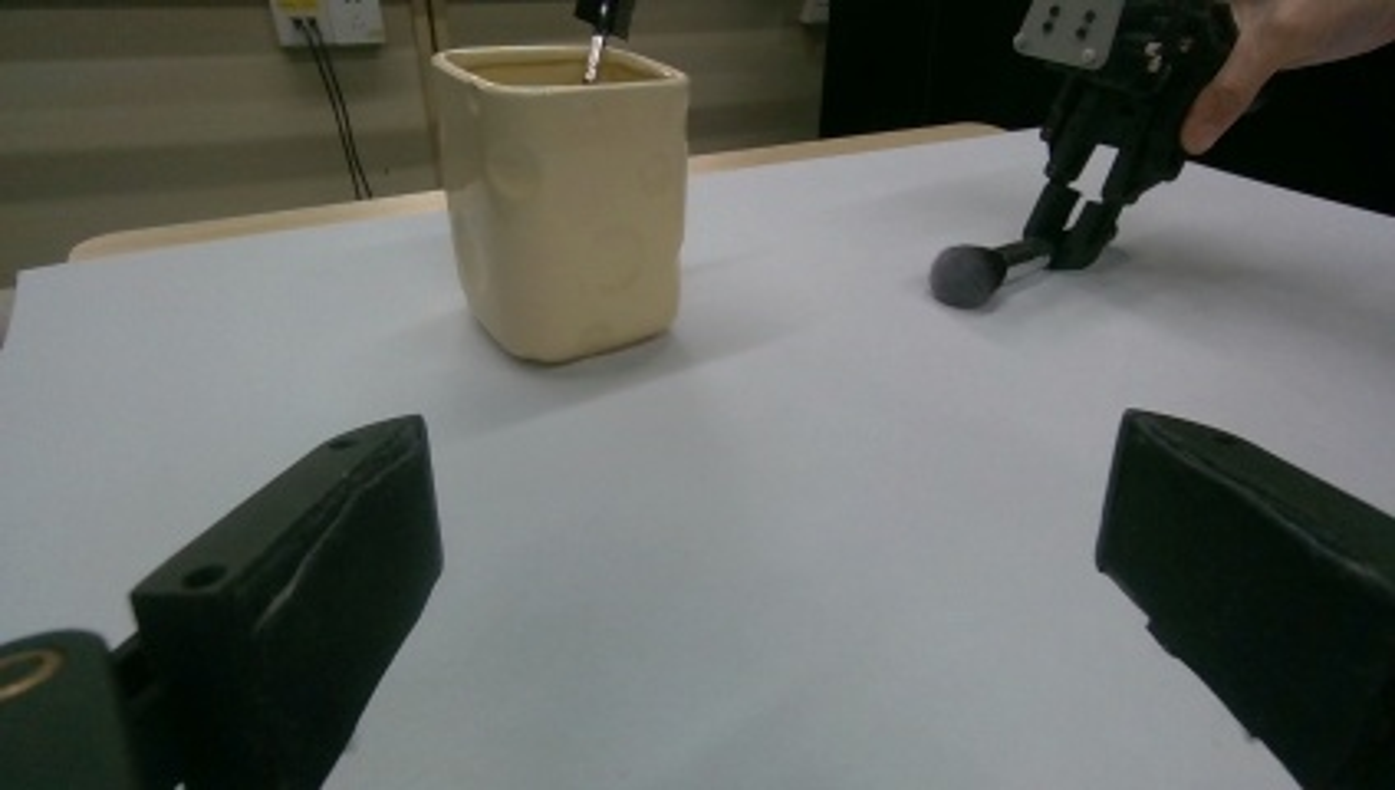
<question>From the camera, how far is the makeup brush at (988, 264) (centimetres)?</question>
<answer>34.9 centimetres</answer>
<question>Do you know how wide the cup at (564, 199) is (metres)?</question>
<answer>0.093 metres</answer>
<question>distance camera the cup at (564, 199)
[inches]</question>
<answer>10.0 inches</answer>
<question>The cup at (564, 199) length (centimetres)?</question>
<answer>13.5 centimetres</answer>
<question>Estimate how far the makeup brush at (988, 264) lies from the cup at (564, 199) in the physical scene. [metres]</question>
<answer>0.213 metres</answer>
